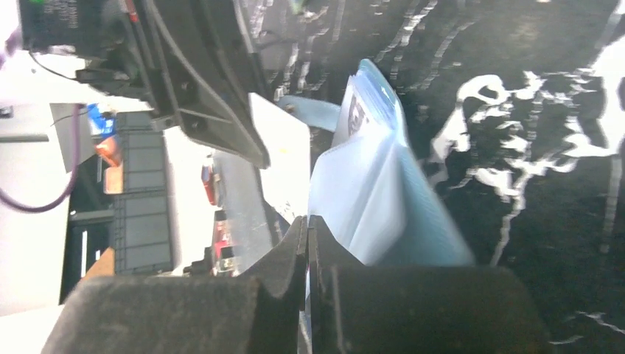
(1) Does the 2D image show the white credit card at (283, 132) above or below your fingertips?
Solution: Above.
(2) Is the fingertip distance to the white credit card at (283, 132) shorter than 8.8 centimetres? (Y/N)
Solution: Y.
